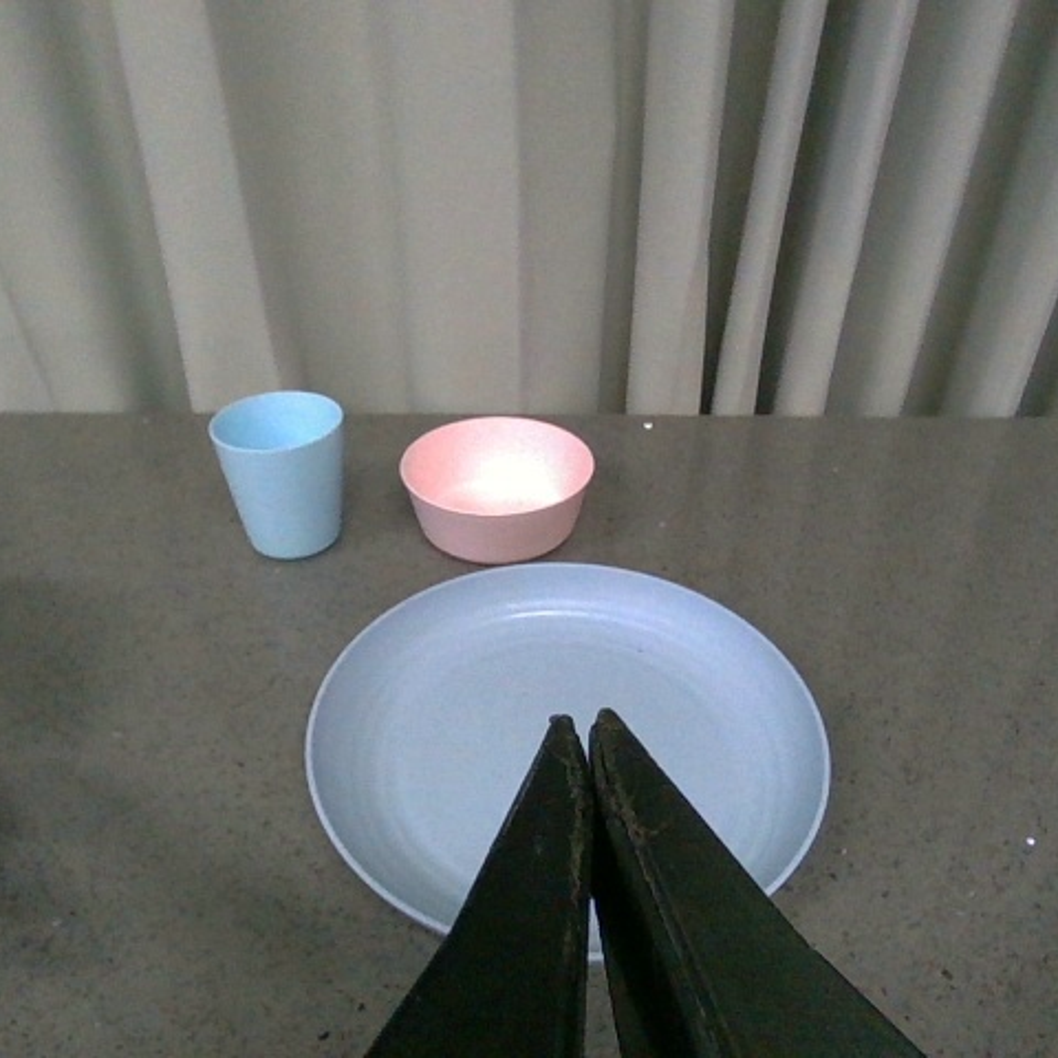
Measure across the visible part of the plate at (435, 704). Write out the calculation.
Physical size ≈ 22.4 cm
Edge pixels: (306, 770), (816, 707)
Apparent size = √((816 - 306)² + (770 - 707)²) = 514 px
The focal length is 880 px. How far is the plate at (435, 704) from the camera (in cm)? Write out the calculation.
Distance = focal length · physical size / apparent size = 880 · 22.4 / 514 = 38.4 cm
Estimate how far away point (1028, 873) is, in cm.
35.4
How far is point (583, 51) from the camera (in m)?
0.579
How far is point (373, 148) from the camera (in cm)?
61.4
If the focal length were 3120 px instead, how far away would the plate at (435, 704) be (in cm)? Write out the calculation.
Distance = focal length · physical size / apparent size = 3120 · 22.4 / 514 = 136.0 cm
